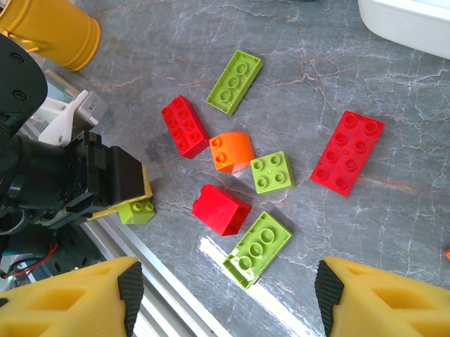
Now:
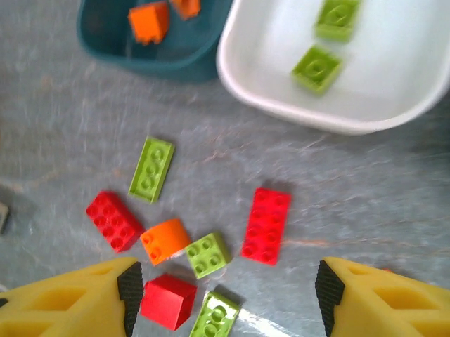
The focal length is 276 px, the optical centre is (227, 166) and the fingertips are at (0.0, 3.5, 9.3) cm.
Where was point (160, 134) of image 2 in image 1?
[250, 51]
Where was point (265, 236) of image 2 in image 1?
[343, 163]
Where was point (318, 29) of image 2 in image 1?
out of view
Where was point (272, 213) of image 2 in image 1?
[358, 139]
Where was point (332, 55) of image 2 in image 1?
out of view
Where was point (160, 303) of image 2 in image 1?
[214, 206]
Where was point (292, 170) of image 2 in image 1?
[390, 104]
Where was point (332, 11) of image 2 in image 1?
out of view
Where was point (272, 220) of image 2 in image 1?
[356, 148]
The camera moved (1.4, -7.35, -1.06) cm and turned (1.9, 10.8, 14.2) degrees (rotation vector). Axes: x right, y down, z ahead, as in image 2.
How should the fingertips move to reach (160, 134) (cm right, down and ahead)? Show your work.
Match in image 1: (250, 51)
Lens distortion: small
Without the rotation = (250, 51) rotated by (-1.9, -10.8, -14.2) degrees = (171, 65)
Shift in y = 65 - 134 = -69 px
Pixels from centre = 65 - 166 = -101 px
Depth = (focal length · move down - pixels from centre · move ahead) / shift = (276 · (-7.35) - (-101) · (-1.06)) / (-69) = (-2028.6 - 107.06) / (-69) = -2135.66 / (-69) = 31.0 cm
Right of the camera = (x - centre x) · depth / focal length = (160 - 227) · 31.0 / 276 = -7.5 cm
Down from the camera = (y - centre y) · depth / focal length = (134 - 166) · 31.0 / 276 = -3.6 cm
From the fingertips = (right, down, depth) - fingertips = (-7.5, -3.6, 31.0) - (0.0, 3.5, 9.3) = (-7.5, -7.1, 21.7) cm
Between the fingers? no
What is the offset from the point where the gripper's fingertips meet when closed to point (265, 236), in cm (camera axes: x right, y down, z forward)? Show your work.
Match in image 1: (343, 163)
Lens distortion: small
Without the rotation = (343, 163) rotated by (-1.9, -10.8, -14.2) degrees = (283, 151)
Shift in y = 151 - 236 = -85 px
Pixels from centre = 151 - 166 = -15 px
Depth = (focal length · move down - pixels from centre · move ahead) / shift = (276 · (-7.35) - (-15) · (-1.06)) / (-85) = (-2028.6 - 15.9) / (-85) = -2044.5 / (-85) = 24.1 cm
Right of the camera = (x - centre x) · depth / focal length = (265 - 227) · 24.1 / 276 = 3.3 cm
Down from the camera = (y - centre y) · depth / focal length = (236 - 166) · 24.1 / 276 = 6.1 cm
From the fingertips = (right, down, depth) - fingertips = (3.3, 6.1, 24.1) - (0.0, 3.5, 9.3) = (3.3, 2.6, 14.8) cm
Between the fingers? no
